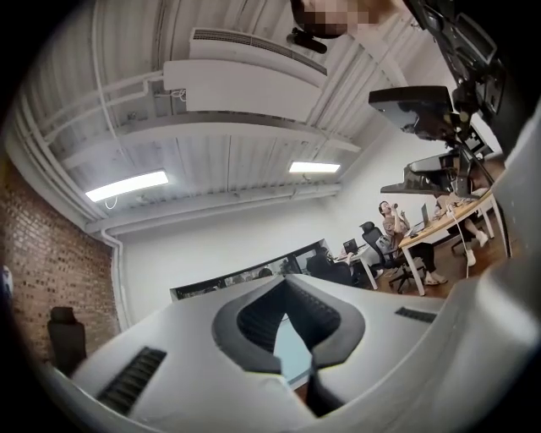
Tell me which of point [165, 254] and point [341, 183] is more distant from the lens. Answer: point [341, 183]
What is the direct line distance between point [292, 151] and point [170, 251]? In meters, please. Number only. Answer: 2.92
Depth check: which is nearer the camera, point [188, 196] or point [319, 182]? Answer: point [188, 196]
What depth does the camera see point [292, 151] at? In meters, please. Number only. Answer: 2.26
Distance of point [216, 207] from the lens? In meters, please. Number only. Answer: 2.05
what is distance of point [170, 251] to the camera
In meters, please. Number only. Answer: 1.85
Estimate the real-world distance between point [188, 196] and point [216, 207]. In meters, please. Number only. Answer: 0.73
